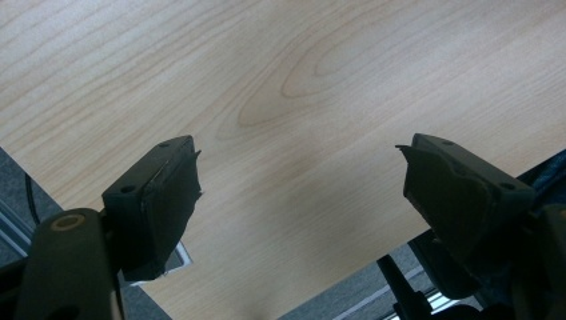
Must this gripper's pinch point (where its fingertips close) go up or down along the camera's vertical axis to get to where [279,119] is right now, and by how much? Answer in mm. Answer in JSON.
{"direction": "up", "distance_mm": 19}

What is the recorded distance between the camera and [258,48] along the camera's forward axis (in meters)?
0.157

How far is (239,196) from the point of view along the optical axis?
18.0 centimetres

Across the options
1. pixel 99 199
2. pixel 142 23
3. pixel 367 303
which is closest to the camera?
pixel 142 23

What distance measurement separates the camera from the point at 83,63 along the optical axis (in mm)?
152

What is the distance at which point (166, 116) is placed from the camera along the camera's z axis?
163 millimetres

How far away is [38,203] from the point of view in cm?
85.7

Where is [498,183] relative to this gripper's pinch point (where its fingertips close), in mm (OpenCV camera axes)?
(48, 10, -38)

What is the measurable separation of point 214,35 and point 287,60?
0.135 ft

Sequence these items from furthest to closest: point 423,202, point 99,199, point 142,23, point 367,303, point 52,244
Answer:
point 367,303, point 99,199, point 142,23, point 423,202, point 52,244

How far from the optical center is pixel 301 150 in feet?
0.575

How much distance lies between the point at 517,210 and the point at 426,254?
421 millimetres

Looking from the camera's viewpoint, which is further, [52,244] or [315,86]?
[315,86]

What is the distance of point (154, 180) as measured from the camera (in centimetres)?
7.6

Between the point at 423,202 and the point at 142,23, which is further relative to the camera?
the point at 142,23

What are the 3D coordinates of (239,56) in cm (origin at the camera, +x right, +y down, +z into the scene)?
(-2.4, -5.7, 15.8)

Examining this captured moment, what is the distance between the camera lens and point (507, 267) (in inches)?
2.93

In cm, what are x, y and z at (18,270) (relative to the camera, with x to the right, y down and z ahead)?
(-5.7, 2.4, 6.2)

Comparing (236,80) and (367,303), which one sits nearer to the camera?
(236,80)

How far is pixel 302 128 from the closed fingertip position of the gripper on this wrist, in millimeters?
66

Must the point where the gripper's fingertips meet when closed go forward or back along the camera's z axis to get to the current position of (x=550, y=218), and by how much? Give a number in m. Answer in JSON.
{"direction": "back", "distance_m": 0.043}

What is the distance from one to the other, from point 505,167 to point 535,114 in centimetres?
3.7

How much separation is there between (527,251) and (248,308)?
180 mm

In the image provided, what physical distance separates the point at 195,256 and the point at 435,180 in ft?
0.512

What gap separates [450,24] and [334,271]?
6.69 inches

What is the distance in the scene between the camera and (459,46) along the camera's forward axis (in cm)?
16.6

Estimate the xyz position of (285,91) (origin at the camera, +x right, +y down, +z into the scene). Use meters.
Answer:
(0.001, -0.039, 0.165)
